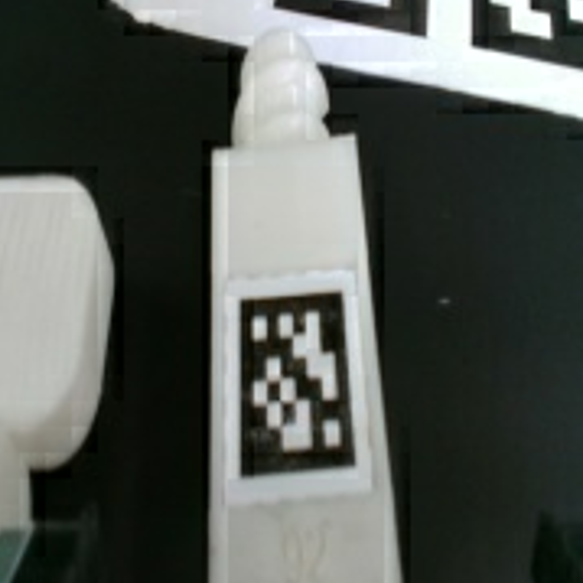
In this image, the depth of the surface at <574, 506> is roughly 0.115 metres.
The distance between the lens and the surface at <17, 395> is 0.100 metres.
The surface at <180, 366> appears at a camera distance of 0.126 metres.
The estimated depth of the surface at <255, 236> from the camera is 0.100 metres.
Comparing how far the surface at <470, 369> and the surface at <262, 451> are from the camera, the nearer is the surface at <262, 451>.
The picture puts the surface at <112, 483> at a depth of 0.118 metres.
